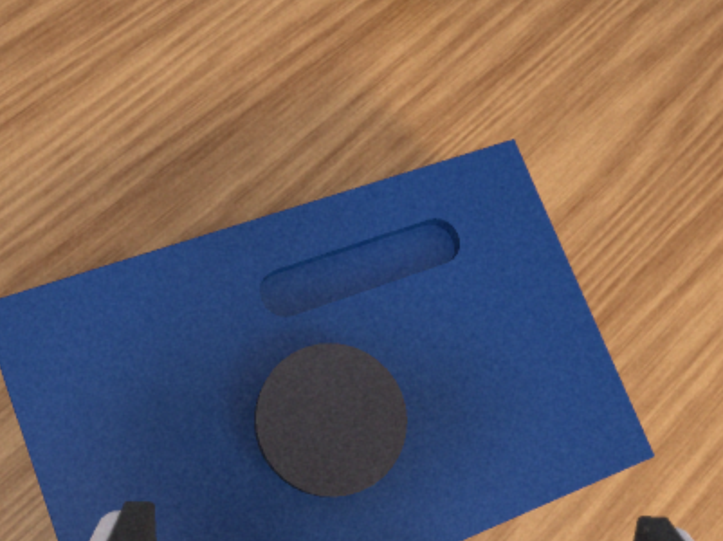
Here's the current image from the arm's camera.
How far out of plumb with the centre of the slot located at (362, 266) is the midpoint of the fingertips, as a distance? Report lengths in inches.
4.0

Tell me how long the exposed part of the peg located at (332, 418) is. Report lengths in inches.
0.3

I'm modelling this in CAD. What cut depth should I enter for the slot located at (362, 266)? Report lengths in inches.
0.3

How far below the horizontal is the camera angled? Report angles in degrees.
68

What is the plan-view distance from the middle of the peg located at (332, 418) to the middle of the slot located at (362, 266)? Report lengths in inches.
2.3

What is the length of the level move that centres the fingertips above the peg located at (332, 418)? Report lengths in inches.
1.7

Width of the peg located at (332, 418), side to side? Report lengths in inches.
2.1

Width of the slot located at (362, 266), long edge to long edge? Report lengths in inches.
0.7

